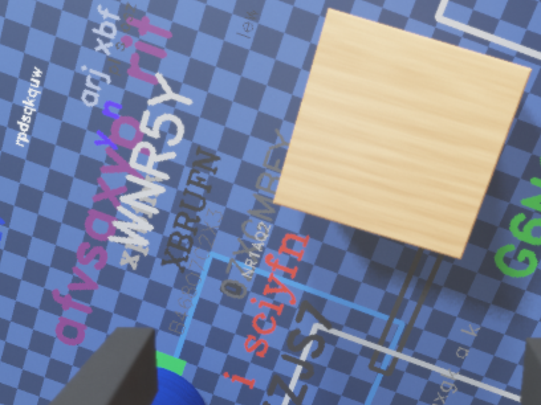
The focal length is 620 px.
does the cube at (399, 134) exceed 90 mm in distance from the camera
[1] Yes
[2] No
[1]
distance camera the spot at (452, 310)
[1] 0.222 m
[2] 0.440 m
[1]
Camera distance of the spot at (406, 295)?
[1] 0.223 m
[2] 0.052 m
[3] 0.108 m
[1]
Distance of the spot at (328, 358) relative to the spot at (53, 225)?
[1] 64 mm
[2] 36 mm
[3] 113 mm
[3]
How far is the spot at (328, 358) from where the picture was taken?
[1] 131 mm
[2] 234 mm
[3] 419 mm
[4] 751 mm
[2]
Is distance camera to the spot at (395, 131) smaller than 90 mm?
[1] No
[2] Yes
[1]
